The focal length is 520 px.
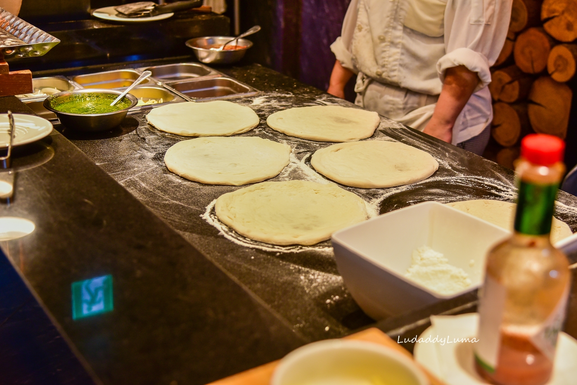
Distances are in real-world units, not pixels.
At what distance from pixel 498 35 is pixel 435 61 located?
1.10 feet

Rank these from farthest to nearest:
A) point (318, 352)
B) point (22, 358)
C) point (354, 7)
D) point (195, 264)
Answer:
point (354, 7)
point (22, 358)
point (195, 264)
point (318, 352)

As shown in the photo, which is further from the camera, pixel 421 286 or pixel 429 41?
pixel 429 41

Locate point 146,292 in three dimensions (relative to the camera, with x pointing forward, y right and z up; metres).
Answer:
(0.91, -0.25, -0.18)

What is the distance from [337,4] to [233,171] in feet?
9.37

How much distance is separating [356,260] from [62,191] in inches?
31.2

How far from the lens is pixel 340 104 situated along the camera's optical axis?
2.69m

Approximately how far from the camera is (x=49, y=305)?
88 centimetres

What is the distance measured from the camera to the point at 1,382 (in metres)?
1.83

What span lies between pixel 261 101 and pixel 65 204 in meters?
1.57

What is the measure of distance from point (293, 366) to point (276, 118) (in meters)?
1.88

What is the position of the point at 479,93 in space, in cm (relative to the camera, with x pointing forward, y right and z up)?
(278, 103, 53)

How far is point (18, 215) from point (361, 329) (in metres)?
0.86

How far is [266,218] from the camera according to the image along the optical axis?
61.3 inches

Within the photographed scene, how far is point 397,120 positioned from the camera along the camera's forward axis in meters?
2.83

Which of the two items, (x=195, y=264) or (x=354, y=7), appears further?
(x=354, y=7)

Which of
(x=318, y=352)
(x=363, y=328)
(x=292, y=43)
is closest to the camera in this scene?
(x=318, y=352)

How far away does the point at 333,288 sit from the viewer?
1238 mm

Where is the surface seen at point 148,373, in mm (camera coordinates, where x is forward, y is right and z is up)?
(716, -195, -251)

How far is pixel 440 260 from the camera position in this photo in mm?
1129

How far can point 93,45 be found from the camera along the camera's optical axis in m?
3.10

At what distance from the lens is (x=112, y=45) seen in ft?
10.4

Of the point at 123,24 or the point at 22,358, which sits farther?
the point at 123,24
